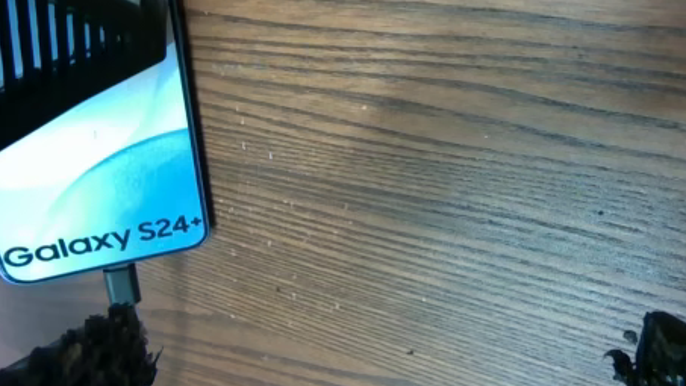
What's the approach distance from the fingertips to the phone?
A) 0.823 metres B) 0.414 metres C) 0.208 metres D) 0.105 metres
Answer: D) 0.105 metres
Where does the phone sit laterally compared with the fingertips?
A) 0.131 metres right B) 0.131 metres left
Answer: B) 0.131 metres left
